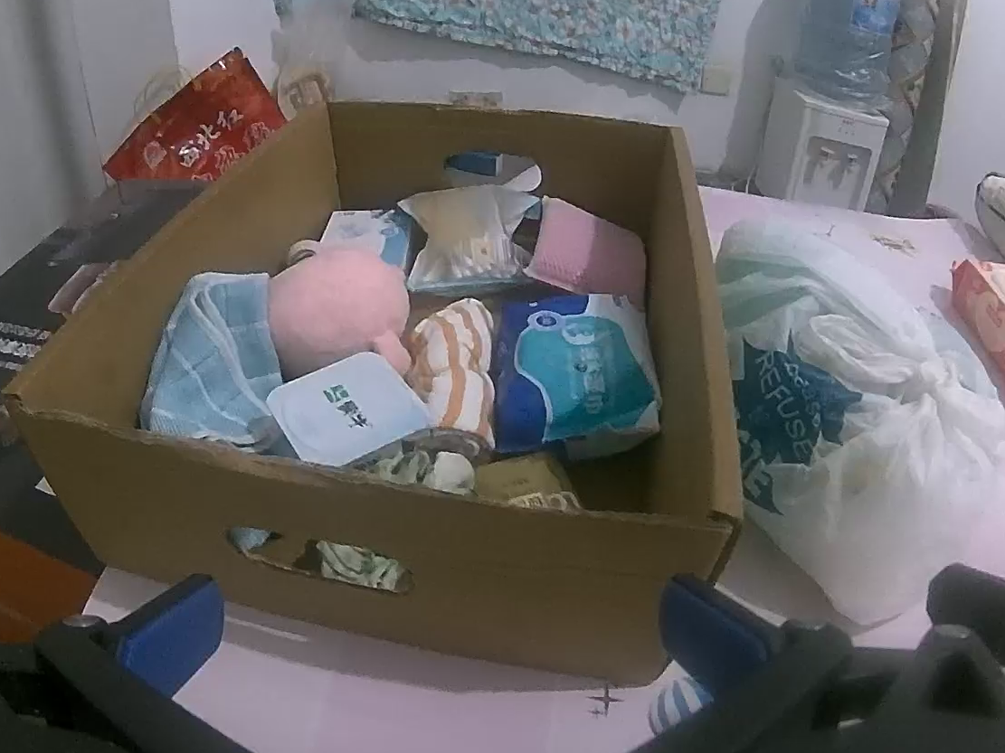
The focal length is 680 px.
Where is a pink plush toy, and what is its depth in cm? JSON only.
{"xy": [336, 309], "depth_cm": 36.9}
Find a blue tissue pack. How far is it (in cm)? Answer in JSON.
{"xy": [576, 372], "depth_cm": 34.6}
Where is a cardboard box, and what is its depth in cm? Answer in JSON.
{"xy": [400, 576], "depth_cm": 27.0}
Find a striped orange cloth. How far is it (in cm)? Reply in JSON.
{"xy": [454, 368], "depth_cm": 36.4}
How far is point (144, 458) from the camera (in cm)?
24.5
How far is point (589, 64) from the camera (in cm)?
162.2
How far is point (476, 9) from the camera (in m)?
1.545
